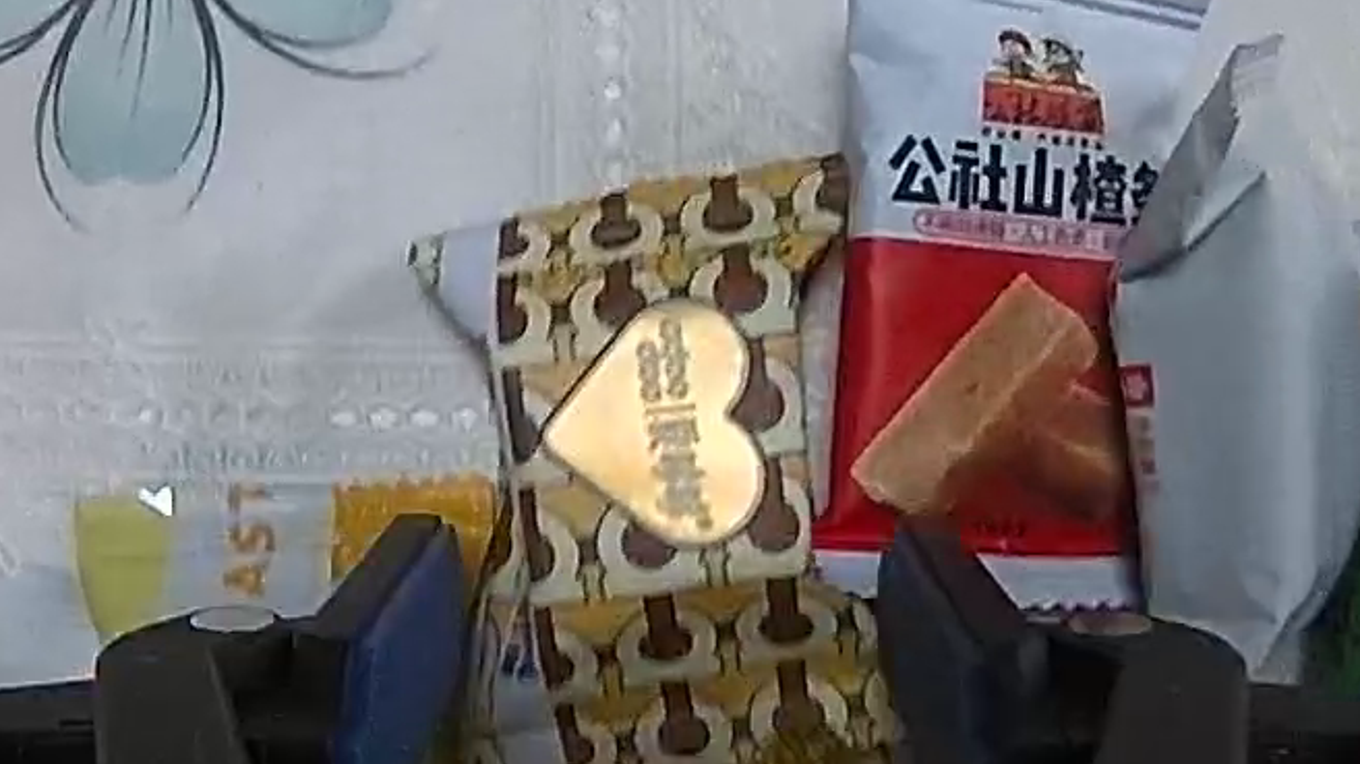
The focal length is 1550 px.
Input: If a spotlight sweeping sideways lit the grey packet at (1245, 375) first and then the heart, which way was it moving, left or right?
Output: Left.
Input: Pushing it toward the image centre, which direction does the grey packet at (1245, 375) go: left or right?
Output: Left.
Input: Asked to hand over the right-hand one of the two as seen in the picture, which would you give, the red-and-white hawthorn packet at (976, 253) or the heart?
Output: The red-and-white hawthorn packet.
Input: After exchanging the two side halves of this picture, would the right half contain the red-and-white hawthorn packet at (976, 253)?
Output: No.
